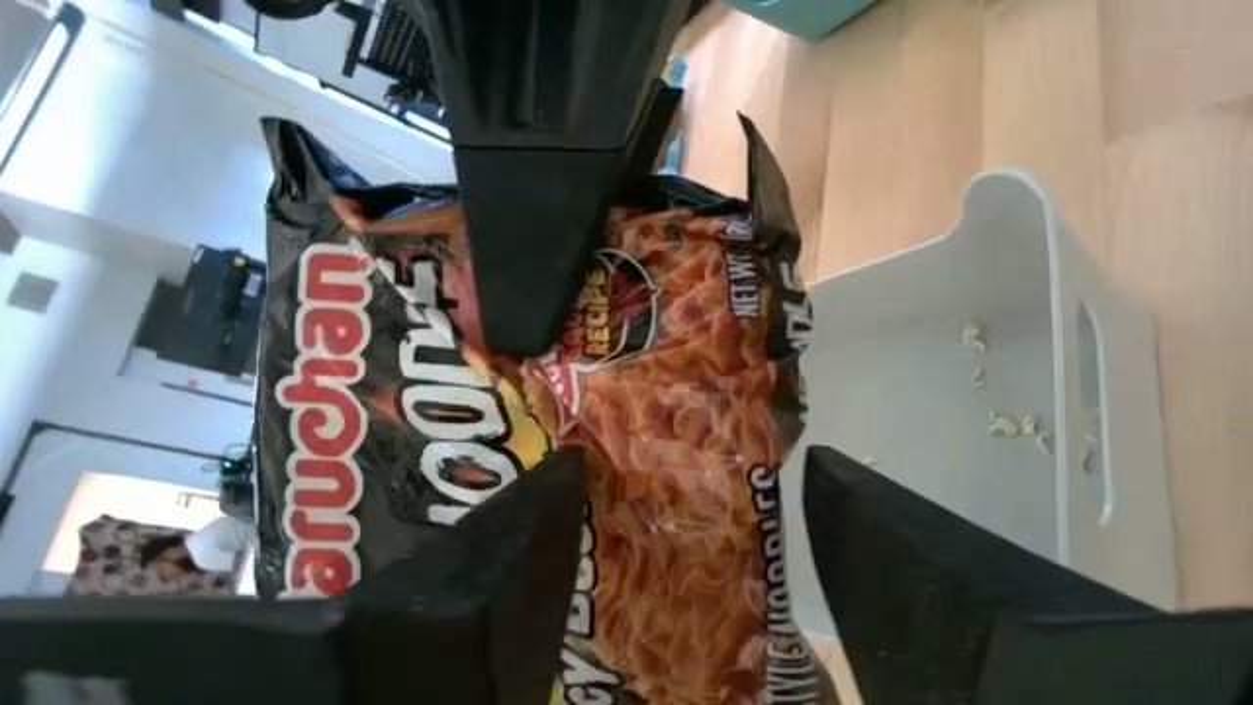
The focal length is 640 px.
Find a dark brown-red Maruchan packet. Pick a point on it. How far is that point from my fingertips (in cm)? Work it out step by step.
Where the fingertips would meet: at (690, 470), depth ≈ 11.0 cm
Dark brown-red Maruchan packet: at (406, 420), depth ≈ 10.9 cm
Ahead = object depth - fingertip depth = 10.9 - 11.0 = -0.1 cm
Right of the fingertips ≈ -4.9 cm
Down from the fingertips ≈ -0.9 cm
Distance = √(ahead² + right² + down²) = √((-0.1)² + (-4.9)² + (-0.9)²) = 5.0 cm
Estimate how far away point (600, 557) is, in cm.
10.1
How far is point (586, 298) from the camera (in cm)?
10.6
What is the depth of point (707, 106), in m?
0.517
